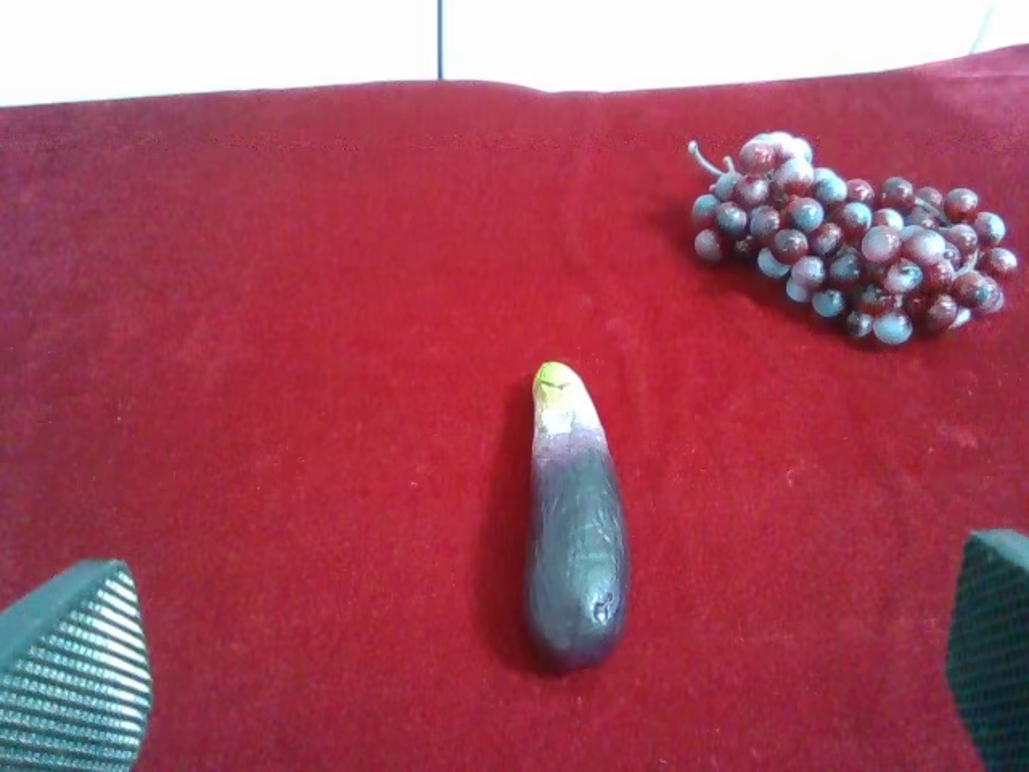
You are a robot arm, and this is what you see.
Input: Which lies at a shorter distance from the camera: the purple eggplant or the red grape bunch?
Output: the purple eggplant
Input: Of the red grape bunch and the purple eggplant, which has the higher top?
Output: the red grape bunch
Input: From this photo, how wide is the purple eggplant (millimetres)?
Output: 37 mm
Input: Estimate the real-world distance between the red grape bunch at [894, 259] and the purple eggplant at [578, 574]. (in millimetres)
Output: 242 mm
